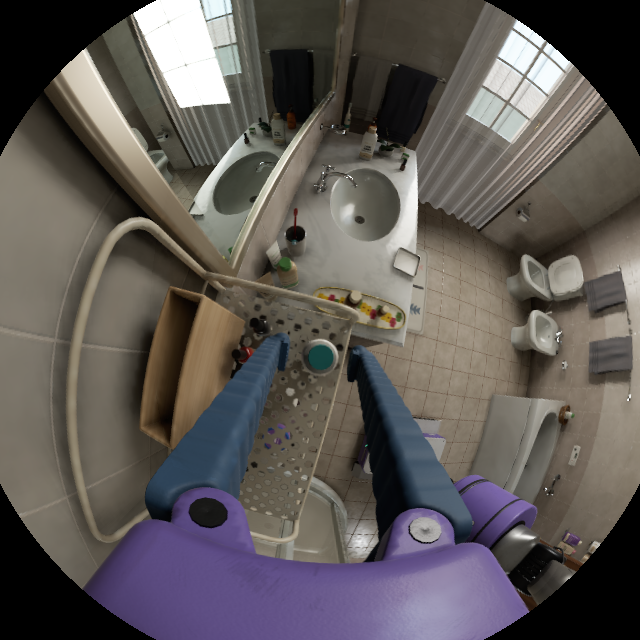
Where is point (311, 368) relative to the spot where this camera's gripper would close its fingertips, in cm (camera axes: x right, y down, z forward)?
(-1.0, 1.6, -0.5)

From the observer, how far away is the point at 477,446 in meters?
1.361

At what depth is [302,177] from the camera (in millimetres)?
828

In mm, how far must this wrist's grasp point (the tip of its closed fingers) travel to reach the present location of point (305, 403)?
126

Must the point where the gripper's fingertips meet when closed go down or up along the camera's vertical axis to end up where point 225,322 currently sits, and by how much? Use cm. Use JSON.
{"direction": "up", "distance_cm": 4.8}

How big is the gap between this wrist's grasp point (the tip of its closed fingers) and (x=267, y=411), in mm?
164

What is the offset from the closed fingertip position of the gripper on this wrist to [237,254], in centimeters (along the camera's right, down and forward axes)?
(-17.7, -19.4, 13.4)

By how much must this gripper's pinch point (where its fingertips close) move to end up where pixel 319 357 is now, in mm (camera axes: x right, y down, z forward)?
(1, -4, -29)

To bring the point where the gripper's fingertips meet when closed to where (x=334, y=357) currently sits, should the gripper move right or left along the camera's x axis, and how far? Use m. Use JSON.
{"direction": "right", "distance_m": 0.022}

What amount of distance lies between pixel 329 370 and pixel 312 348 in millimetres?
47

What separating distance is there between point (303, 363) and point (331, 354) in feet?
0.167

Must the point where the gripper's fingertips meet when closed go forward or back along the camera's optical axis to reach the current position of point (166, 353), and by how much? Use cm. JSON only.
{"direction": "back", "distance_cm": 5.6}

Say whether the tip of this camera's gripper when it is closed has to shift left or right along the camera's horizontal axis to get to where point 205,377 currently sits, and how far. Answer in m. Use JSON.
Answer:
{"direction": "left", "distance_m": 0.159}

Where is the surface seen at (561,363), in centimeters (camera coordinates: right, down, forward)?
(229.4, 41.3, 109.3)

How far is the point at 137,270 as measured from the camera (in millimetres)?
199

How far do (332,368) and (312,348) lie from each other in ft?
0.159

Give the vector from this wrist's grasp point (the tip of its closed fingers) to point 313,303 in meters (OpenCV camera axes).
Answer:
(-0.008, -0.076, 0.026)

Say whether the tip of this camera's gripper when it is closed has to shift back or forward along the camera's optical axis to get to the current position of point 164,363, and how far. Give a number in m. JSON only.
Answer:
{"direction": "back", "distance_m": 0.058}

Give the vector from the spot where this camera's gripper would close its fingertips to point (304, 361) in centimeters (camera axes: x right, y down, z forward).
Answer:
(-2.0, 0.6, -0.2)

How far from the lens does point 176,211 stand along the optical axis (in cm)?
20.3
